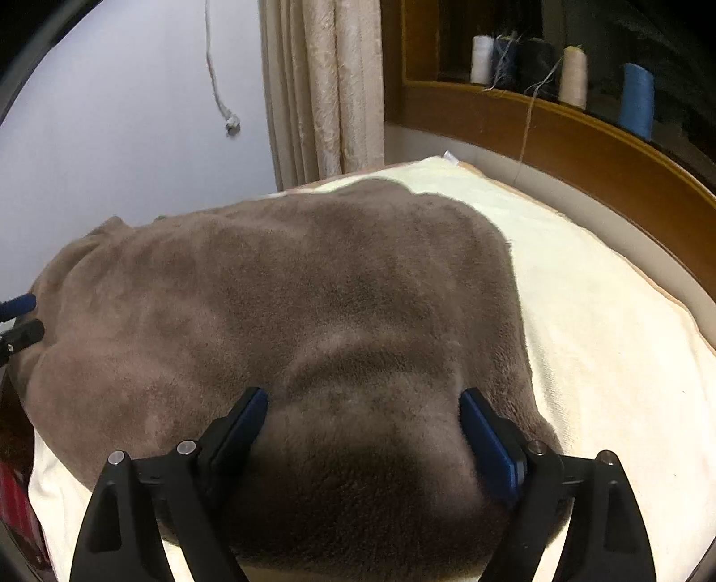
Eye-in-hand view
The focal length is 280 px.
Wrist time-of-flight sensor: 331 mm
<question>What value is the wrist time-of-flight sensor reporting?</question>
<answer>The wrist time-of-flight sensor is reporting 331 mm.</answer>
<question>From where this photo was taken, how far away is the brown fleece at (278, 305)? Use inches. Round it.</question>
<answer>5 in</answer>
<question>Can you tell how far the beige curtain at (327, 90) is from the camera? Use inches. Round it.</question>
<answer>16 in</answer>
<question>Measure the brown fleece at (278, 305) to the cream cloth at (595, 340), straight line. Use inches. Round it.</question>
<answer>8 in</answer>
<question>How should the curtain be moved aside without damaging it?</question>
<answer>Slide it gently, without yanking</answer>
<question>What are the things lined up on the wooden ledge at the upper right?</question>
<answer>Spools of thread</answer>
<question>I need to know if the spot at pixel (150, 383) is closer than 2 in to the camera. Yes or no?</question>
<answer>no</answer>
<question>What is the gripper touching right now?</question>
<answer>The gripper's fingers are touching a fuzzy brown cloth.</answer>
